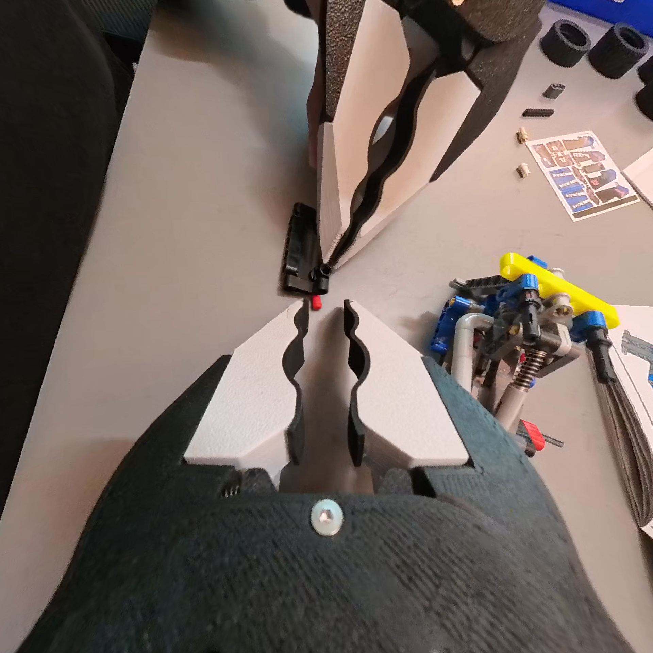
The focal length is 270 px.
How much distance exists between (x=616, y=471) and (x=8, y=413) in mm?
313

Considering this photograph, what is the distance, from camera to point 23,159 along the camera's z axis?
0.110 m

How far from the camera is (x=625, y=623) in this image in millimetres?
142

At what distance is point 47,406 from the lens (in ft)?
0.397

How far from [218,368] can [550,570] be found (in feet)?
0.289

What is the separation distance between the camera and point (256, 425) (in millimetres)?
70

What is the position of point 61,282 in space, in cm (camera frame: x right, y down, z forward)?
(-12.6, -2.1, 13.0)

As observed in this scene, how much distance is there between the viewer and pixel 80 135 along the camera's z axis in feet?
0.451

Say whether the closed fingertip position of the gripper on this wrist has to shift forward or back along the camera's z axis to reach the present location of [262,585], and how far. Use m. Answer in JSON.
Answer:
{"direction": "back", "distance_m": 0.111}

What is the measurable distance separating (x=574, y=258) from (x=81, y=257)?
1.048ft

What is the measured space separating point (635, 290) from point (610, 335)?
0.061 m

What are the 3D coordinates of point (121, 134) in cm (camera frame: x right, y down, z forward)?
(-12.1, -11.4, 16.2)

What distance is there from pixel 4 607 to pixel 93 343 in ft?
0.331

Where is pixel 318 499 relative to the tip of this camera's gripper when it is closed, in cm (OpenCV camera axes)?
(-0.1, 4.8, -10.0)

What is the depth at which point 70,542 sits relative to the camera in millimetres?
111

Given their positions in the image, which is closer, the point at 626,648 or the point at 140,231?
the point at 626,648

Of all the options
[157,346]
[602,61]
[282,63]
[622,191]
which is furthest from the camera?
[602,61]

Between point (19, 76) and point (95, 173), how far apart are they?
4.2 centimetres

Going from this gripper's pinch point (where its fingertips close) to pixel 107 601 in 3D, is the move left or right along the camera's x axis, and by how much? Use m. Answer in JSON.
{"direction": "left", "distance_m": 0.032}

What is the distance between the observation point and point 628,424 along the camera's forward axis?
16.4 cm

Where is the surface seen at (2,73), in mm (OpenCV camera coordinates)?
(-121, -94, 102)

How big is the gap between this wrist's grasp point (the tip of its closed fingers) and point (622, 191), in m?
0.288

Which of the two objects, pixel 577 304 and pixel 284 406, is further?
pixel 577 304

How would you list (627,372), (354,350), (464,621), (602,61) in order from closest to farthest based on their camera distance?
(464,621), (354,350), (627,372), (602,61)

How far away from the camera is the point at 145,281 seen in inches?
5.65

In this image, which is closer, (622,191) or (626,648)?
(626,648)

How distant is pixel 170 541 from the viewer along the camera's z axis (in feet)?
0.152
